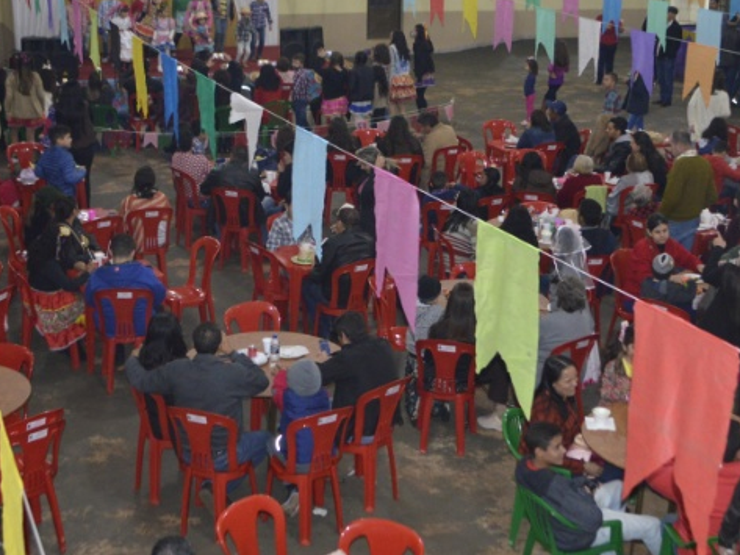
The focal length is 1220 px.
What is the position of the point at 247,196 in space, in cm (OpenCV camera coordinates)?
(-108, -72, 1087)

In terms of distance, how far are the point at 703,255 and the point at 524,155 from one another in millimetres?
1802

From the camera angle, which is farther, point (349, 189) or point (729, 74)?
point (729, 74)

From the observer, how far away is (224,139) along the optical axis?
1475 cm

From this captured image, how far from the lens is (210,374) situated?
6.68 m

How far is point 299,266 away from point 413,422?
1.64 m

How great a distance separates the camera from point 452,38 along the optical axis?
23725 millimetres

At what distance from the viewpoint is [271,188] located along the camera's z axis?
11.0 metres

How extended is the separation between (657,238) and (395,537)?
13.2 ft

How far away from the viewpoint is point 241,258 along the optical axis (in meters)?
11.2

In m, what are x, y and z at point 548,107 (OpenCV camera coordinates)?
(2.00, -1.91, 13.68)

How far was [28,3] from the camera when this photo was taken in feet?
61.4

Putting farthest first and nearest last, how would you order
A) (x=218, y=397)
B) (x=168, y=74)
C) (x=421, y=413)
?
(x=168, y=74) → (x=421, y=413) → (x=218, y=397)

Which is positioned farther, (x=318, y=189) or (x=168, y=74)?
(x=168, y=74)

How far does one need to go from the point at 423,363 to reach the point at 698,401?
368 centimetres

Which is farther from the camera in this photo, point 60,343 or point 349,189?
point 349,189

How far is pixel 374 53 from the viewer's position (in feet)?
55.7

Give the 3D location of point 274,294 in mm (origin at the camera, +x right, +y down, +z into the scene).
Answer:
(-740, 134, 9473)

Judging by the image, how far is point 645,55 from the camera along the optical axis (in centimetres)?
1288

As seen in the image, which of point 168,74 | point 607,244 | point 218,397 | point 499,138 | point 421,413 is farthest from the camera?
point 499,138

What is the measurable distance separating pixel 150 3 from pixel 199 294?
11.4 m

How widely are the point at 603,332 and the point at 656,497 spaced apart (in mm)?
2722

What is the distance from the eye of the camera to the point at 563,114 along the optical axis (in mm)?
12822
